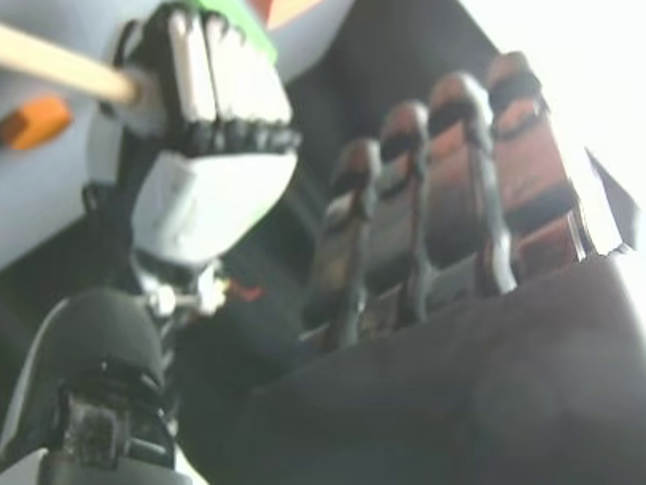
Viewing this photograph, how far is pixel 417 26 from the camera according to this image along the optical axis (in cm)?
69.8

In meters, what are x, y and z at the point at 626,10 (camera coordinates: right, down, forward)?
(0.329, -0.253, 0.548)

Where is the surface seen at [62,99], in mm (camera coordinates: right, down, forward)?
(-204, -113, 432)

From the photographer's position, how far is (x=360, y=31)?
29.55 inches

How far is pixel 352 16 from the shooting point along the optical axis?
2.428ft

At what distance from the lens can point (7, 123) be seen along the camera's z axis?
0.400 metres

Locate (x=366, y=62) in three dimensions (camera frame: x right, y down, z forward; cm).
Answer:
(6.5, -26.5, 77.2)

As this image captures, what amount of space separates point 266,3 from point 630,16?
0.508 meters

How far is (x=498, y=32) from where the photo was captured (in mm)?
651

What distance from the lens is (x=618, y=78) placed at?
1.962ft

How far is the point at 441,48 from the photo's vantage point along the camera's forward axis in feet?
2.280

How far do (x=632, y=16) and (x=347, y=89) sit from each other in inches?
15.46

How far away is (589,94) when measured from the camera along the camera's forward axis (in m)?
0.630

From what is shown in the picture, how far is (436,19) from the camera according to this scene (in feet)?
2.229
